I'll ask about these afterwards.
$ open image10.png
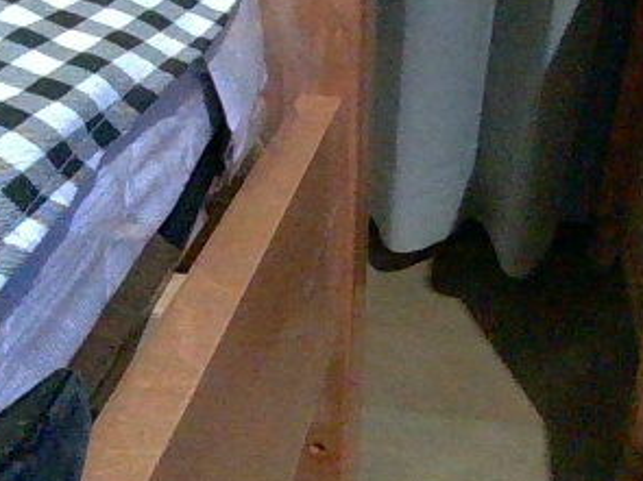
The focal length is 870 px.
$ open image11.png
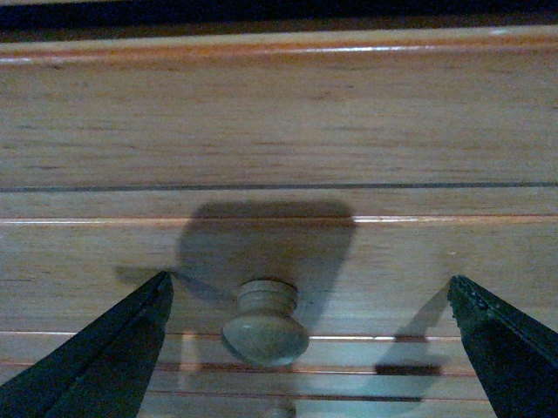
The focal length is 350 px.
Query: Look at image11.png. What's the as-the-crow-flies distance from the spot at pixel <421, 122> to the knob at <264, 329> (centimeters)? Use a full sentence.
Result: Measured in 3D, the distance from the spot at pixel <421, 122> to the knob at <264, 329> is 6.0 cm.
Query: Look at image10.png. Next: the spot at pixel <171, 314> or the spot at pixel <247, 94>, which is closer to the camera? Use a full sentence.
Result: Of the spot at pixel <171, 314> and the spot at pixel <247, 94>, the camera is closer to the spot at pixel <171, 314>.
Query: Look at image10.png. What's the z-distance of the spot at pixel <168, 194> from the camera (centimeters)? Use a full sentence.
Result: The distance between the camera and the spot at pixel <168, 194> comes out to 29.3 cm.
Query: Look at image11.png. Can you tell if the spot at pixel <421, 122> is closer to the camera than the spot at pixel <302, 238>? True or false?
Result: True
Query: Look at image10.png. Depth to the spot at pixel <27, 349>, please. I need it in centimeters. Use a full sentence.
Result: The spot at pixel <27, 349> sits 22.1 cm from the camera.
